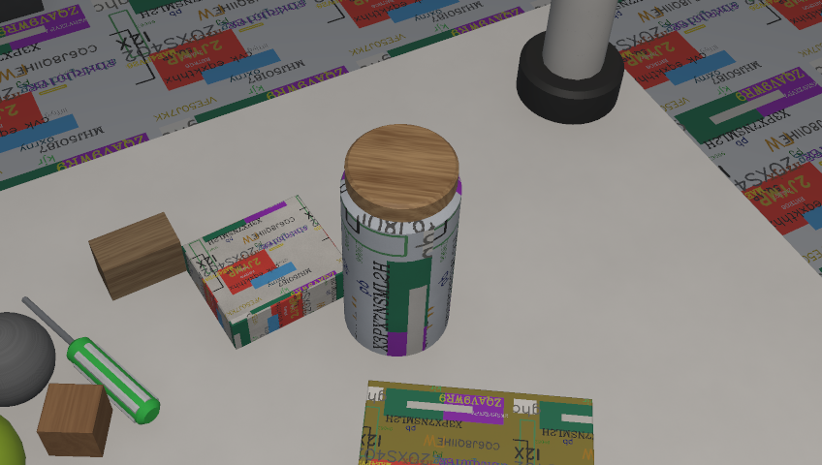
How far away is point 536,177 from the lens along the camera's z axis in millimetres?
781

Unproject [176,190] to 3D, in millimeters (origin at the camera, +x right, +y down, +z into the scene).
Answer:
(-169, -30, 763)

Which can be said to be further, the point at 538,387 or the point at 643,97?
the point at 643,97

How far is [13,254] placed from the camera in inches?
28.46

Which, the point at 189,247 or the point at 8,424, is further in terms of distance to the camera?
the point at 189,247

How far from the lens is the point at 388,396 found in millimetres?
582

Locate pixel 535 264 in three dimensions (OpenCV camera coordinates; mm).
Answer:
(86, 22, 731)

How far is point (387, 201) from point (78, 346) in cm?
23.2

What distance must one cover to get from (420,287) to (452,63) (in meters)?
0.291

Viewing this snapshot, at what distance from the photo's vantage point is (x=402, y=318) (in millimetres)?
640

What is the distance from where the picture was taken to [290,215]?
2.344 ft

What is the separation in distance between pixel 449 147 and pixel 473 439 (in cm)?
16.0

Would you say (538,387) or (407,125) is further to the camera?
(538,387)

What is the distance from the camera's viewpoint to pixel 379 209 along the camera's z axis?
56.8 cm

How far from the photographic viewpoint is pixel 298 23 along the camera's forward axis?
6.748ft

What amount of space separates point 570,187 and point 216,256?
0.263 m

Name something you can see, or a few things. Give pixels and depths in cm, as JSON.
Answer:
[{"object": "screwdriver", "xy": [106, 373], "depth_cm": 64.6}, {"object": "box", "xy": [266, 270], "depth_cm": 68.5}]

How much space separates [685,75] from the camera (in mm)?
2000
